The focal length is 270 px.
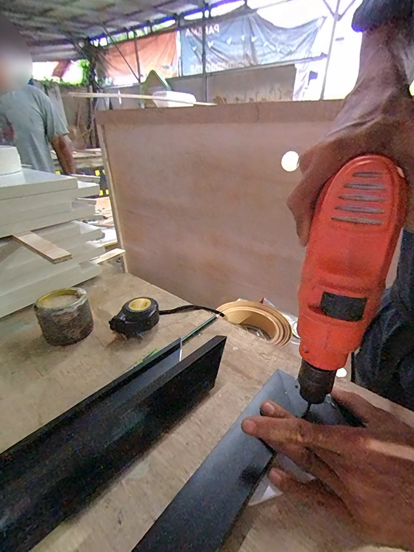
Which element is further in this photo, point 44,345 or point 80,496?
point 44,345

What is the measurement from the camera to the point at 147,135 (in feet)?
3.760

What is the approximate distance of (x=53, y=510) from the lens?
0.732 feet

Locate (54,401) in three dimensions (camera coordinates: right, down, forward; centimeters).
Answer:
(-18.2, 14.9, 32.2)

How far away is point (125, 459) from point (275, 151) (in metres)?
0.954

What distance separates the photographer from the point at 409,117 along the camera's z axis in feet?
0.695

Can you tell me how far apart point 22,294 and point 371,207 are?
0.523m

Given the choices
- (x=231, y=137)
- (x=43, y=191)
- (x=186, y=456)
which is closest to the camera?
(x=186, y=456)

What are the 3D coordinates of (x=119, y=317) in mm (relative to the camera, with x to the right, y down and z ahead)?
(-132, 62, 409)

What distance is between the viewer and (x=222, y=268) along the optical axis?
1.169 m

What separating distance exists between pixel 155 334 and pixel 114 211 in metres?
1.101

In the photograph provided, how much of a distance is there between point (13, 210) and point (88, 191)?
14.2cm

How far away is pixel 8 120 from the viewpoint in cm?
129.6

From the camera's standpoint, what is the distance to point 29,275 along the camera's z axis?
0.469m

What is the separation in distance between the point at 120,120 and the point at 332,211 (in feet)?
3.966

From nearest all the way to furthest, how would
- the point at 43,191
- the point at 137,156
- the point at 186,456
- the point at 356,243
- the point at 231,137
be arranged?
the point at 356,243 → the point at 186,456 → the point at 43,191 → the point at 231,137 → the point at 137,156

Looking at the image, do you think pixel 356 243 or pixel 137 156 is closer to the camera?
pixel 356 243

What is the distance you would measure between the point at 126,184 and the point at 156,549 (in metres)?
1.351

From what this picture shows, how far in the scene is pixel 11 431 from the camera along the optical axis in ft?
0.956

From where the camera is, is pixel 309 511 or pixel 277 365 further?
pixel 277 365

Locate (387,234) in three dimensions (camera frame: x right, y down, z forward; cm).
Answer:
(13.1, -3.1, 19.7)

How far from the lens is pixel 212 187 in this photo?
110.9 centimetres

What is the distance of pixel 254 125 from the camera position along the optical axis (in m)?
0.914
